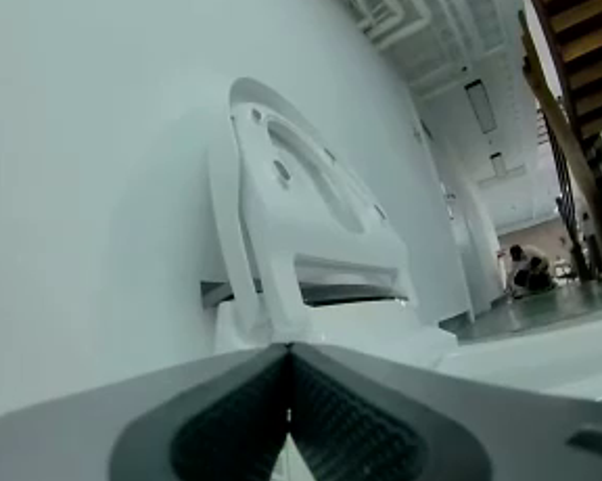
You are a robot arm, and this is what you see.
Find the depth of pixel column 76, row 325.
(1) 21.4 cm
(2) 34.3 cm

2

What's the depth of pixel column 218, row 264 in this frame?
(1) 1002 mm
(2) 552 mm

2

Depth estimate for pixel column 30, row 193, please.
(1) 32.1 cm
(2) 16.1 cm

1

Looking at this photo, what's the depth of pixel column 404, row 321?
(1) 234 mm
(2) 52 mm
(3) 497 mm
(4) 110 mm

3

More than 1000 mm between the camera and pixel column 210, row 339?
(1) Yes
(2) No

2

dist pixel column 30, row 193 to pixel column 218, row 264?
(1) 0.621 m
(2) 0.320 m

2

